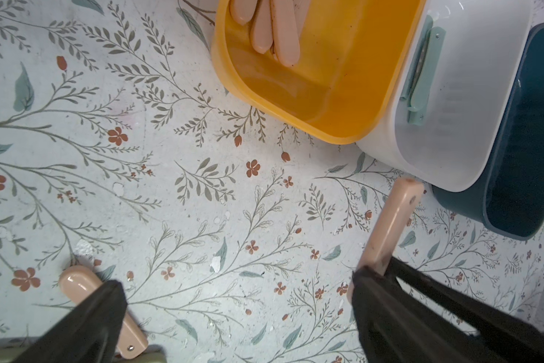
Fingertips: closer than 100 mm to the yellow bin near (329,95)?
No.

